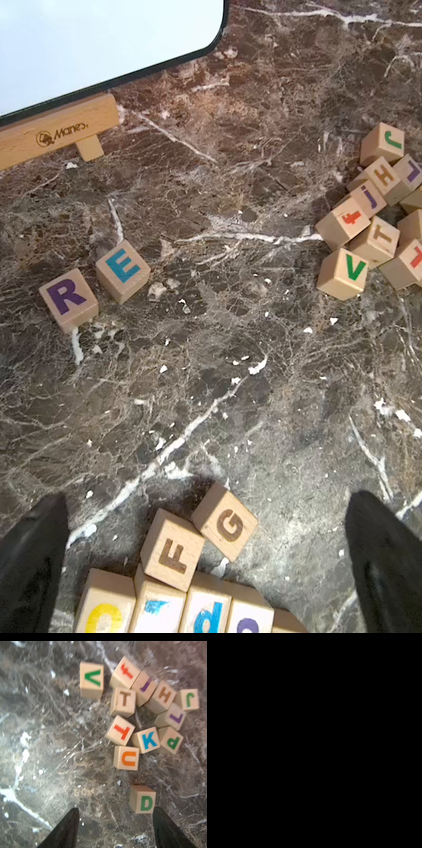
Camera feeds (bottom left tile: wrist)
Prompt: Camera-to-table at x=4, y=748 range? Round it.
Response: About 0.17 m.

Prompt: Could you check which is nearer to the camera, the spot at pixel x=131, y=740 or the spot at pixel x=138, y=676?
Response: The spot at pixel x=138, y=676.

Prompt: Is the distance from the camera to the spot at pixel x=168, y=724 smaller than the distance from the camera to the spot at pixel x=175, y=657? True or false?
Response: True.

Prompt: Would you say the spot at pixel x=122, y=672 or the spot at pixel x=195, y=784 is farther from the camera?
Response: The spot at pixel x=195, y=784.

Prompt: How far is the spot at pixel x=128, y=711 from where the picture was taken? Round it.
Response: About 0.16 m.

